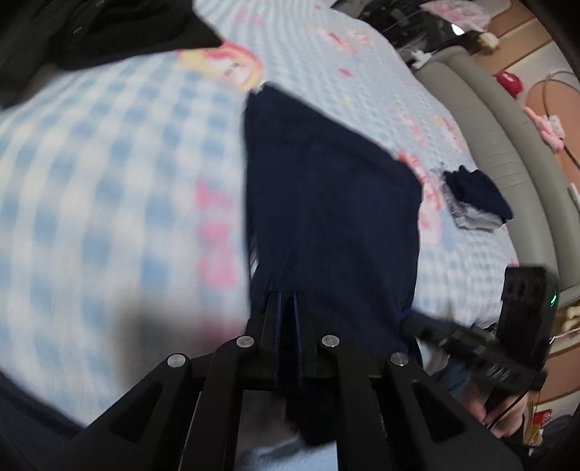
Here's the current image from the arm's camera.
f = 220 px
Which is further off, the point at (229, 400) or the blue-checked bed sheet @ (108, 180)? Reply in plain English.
The blue-checked bed sheet @ (108, 180) is more distant.

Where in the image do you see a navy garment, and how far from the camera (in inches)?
(326, 188), 6.4 inches

